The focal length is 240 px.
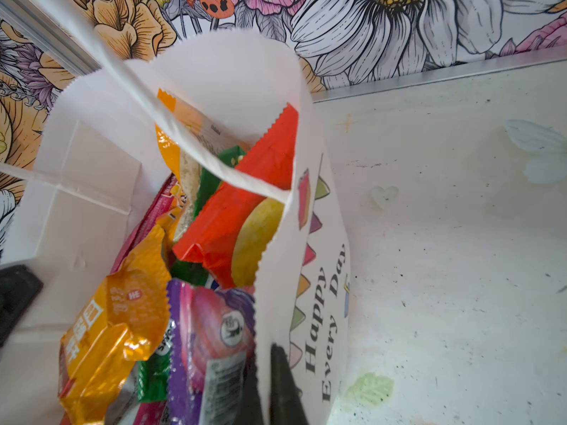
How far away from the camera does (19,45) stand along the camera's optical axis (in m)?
0.439

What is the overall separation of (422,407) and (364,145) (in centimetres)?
31.0

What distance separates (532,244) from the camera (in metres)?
0.259

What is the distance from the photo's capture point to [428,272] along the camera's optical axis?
0.282 meters

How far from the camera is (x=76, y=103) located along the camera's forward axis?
14.9cm

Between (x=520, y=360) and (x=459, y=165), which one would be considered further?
(x=459, y=165)

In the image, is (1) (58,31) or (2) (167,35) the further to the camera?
(1) (58,31)

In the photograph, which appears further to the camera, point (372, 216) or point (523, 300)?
point (372, 216)

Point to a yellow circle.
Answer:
(256, 241)

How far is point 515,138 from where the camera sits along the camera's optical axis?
30.3 cm

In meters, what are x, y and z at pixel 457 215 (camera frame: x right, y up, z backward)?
(0.204, -0.004, -0.293)

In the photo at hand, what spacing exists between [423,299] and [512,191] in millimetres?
151

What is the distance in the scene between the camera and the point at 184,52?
0.376 ft

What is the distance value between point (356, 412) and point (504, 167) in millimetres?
310

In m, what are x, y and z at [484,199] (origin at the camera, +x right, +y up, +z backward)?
(0.231, 0.013, -0.290)

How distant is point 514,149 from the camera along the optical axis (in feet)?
0.981

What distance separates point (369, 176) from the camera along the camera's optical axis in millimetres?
353

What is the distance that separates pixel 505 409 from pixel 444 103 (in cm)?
33.5
